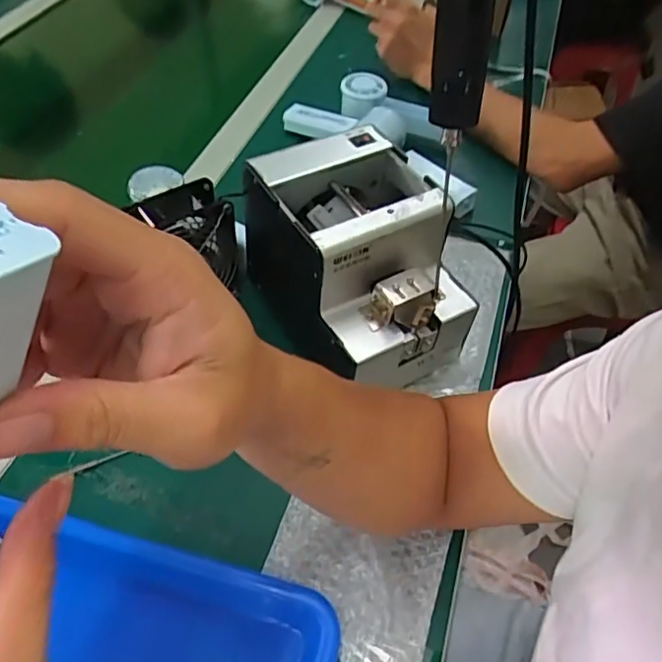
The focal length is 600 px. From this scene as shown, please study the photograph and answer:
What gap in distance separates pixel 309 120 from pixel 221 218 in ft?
0.987

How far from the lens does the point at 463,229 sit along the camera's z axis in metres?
0.630

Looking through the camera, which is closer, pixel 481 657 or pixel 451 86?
pixel 451 86

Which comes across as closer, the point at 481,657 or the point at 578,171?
the point at 481,657

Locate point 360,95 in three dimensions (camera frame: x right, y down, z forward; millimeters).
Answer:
(35, -285, 725)

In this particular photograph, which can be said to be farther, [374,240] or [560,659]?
[374,240]

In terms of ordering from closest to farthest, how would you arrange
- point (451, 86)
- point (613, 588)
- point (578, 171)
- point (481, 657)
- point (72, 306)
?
point (72, 306)
point (613, 588)
point (451, 86)
point (481, 657)
point (578, 171)

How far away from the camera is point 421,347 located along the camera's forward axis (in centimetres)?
48.6

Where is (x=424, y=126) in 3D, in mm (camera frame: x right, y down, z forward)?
(116, -254, 746)

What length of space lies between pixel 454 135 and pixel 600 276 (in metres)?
0.618

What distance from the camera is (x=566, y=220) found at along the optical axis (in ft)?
3.395

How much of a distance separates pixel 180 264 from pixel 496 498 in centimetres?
26.7

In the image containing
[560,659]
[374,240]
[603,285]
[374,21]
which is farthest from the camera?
[603,285]

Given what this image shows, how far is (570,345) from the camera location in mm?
1465

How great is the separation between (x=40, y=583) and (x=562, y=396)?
273 millimetres

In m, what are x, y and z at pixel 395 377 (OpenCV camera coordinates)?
(0.055, 0.040, 0.509)

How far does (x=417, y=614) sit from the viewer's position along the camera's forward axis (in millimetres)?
411

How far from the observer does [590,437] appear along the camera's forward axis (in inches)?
12.42

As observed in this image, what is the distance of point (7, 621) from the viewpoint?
17.2 centimetres

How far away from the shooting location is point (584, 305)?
939 mm

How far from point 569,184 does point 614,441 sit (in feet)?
1.620

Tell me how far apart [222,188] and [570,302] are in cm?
55.4

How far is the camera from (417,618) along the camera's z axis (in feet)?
1.341
